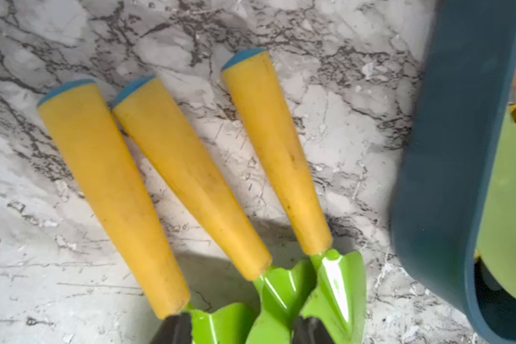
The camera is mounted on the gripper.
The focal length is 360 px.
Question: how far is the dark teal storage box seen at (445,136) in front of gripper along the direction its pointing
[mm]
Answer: 117 mm

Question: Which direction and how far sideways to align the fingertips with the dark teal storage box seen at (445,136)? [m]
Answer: right by 0.12 m

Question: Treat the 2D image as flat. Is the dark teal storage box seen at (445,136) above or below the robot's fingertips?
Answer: above

